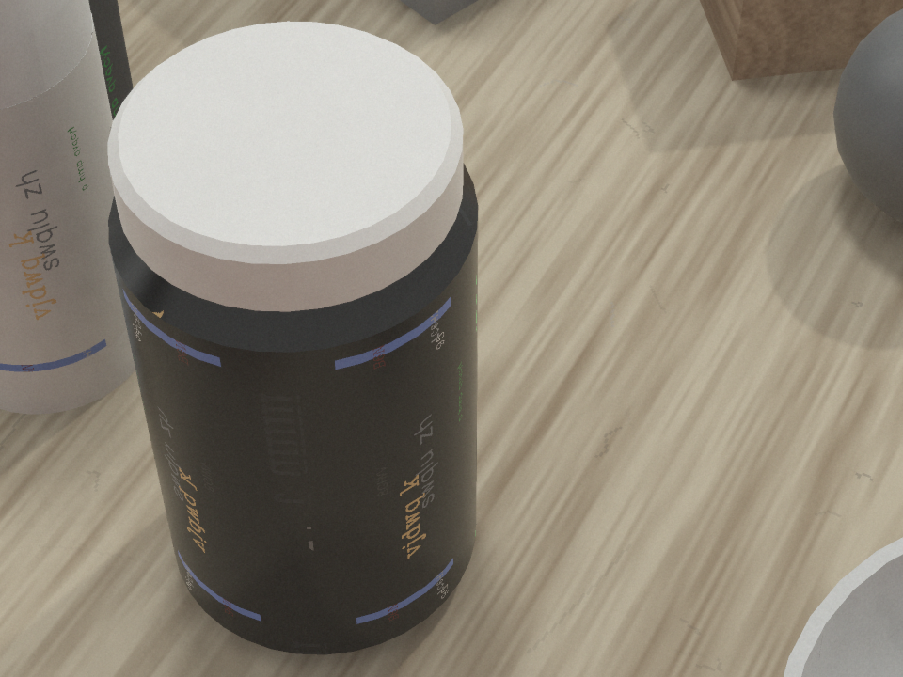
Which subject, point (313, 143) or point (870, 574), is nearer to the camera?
point (313, 143)

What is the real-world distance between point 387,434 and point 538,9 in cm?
22.3

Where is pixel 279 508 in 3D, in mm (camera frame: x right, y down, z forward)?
(-31, 31, 328)

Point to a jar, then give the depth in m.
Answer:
(304,327), 0.295 m

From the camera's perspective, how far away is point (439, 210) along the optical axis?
0.296m

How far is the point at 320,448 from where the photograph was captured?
0.315 metres

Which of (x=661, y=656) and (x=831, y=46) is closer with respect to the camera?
(x=661, y=656)

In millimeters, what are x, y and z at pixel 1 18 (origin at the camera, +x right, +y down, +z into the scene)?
(-83, -59, 335)

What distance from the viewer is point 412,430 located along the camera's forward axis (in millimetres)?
322

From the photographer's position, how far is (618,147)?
0.472 metres

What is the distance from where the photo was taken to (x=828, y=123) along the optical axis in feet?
1.566

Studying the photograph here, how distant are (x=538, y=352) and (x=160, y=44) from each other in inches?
5.94

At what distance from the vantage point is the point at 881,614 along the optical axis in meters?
0.341

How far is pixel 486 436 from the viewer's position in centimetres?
40.9

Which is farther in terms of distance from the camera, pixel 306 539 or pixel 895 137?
pixel 895 137

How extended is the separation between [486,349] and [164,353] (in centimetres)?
13.1

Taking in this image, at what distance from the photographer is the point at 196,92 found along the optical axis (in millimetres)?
307

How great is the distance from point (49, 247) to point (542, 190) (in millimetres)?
137
